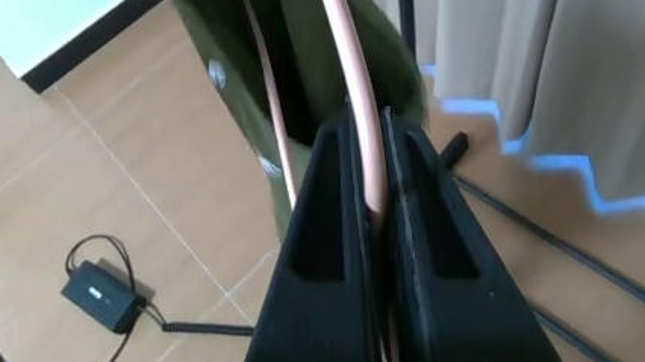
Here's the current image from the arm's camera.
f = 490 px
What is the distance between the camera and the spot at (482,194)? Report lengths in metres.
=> 1.125 metres
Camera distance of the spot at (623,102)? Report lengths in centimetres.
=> 90.2 centimetres
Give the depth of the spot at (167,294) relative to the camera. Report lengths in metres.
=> 1.226 metres
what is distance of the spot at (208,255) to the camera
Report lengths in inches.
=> 49.0 inches
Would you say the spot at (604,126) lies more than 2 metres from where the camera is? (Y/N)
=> N
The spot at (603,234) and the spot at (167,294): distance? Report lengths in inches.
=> 39.4 inches
